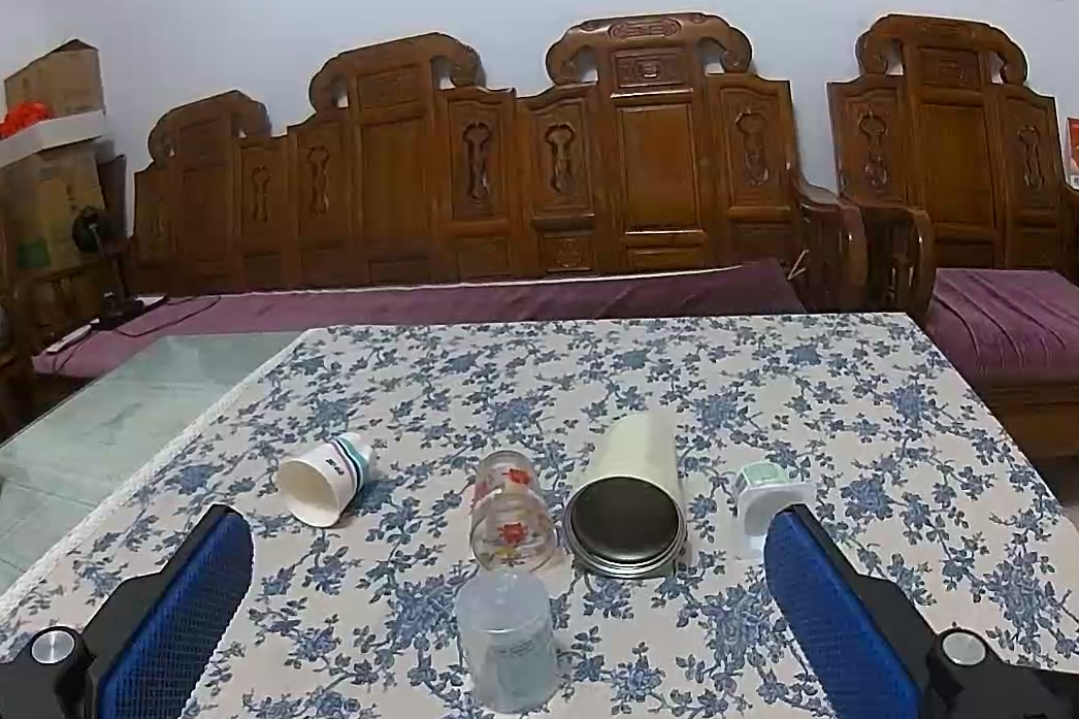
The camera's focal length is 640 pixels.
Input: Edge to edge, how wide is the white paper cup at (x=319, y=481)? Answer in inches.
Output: 2.5
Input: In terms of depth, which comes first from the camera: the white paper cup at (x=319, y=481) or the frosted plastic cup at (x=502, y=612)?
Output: frosted plastic cup
